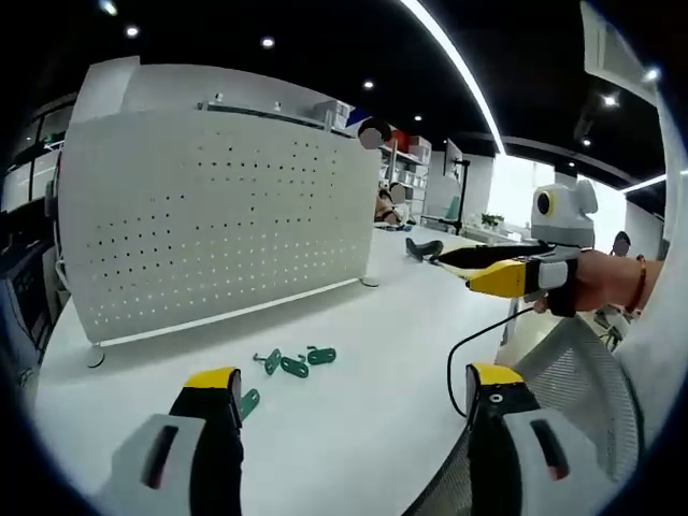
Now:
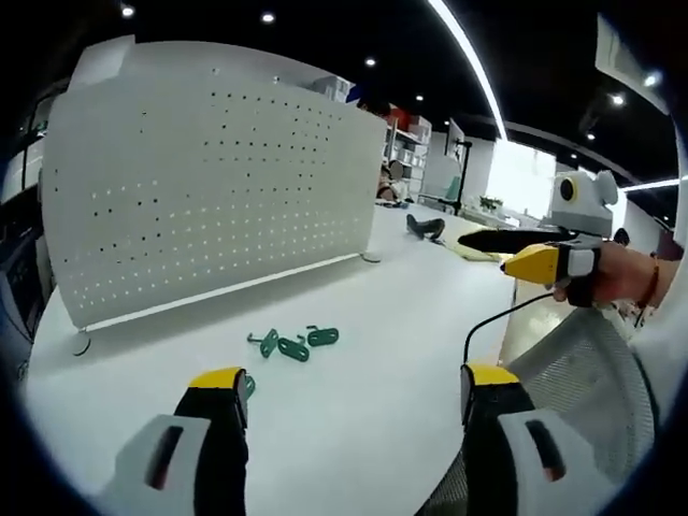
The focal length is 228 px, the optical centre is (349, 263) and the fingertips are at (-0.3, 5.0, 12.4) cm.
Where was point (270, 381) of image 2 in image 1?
[273, 396]
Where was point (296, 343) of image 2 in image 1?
[297, 361]
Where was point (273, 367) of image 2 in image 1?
[276, 383]
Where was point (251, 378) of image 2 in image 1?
[255, 392]
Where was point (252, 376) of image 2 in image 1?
[257, 390]
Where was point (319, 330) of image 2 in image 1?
[318, 350]
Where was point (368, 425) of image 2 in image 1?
[361, 435]
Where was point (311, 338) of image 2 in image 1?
[310, 357]
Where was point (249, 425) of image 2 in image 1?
[244, 425]
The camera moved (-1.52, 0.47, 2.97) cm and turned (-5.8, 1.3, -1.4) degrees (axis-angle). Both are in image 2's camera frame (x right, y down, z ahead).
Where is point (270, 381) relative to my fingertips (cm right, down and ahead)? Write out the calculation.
In image 1: (273, 396)
Lens distortion: too large to triangulate
Estimated depth ≈ 22.6 cm
Right of the camera ≈ -9.1 cm
Down from the camera ≈ 13.6 cm
From the fingertips = (right, down, depth) - fingertips = (-9.1, 13.6, 22.6) - (-0.3, 5.0, 12.4) = (-8.8, 8.6, 10.2) cm
Is that point where the fingertips would close? no
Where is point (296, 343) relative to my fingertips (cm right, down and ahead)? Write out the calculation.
In image 1: (297, 361)
Lens distortion: small
Without the rotation = (297, 361) rotated by (5.8, -1.3, 1.4) degrees = (292, 334)
Shift in y = 334 - 343 = -9 px, too small to triangulate
Estimated depth ≈ 26.2 cm
Right of the camera ≈ -6.6 cm
Down from the camera ≈ 9.9 cm
From the fingertips = (right, down, depth) - fingertips = (-6.6, 9.9, 26.2) - (-0.3, 5.0, 12.4) = (-6.3, 4.9, 13.8) cm
Is that point where the fingertips would close? no
